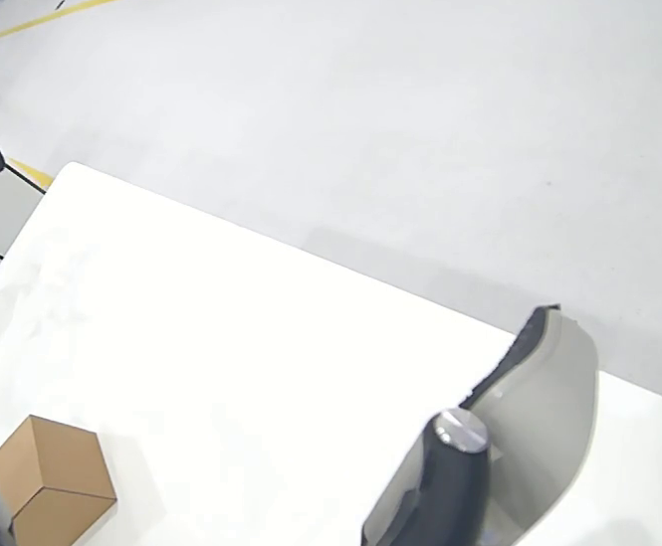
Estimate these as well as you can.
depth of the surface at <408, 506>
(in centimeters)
7.7 cm.
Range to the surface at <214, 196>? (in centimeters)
147.7 cm.
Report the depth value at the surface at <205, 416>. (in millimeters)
394 mm.
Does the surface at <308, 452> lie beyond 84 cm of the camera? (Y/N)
N.
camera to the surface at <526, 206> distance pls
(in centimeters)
104.5 cm.
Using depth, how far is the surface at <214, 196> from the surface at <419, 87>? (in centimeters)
66.0 cm.
